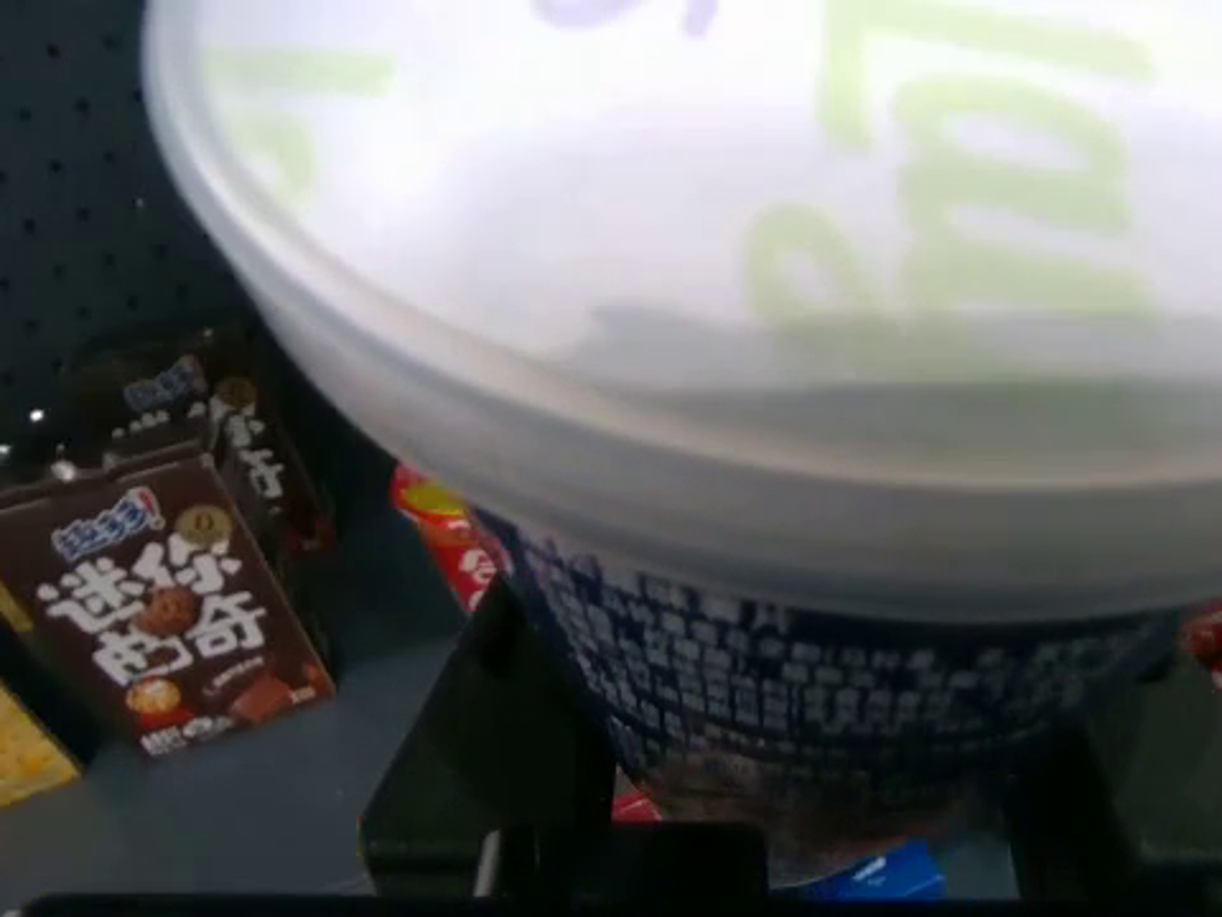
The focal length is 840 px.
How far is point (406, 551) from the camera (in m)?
0.50
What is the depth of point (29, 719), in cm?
37.0
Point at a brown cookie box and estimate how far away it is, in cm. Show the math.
Location: (120, 548)
Opposite edges: (49, 651), (255, 545)
Apparent span = √((255 − 49)² + (651 − 545)²) = 232 px
Actual span ≈ 9.4 cm
Depth = focal length × actual span ÷ apparent span = 840 × 9.4 ÷ 232 = 34.0 cm
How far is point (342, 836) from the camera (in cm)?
35.8
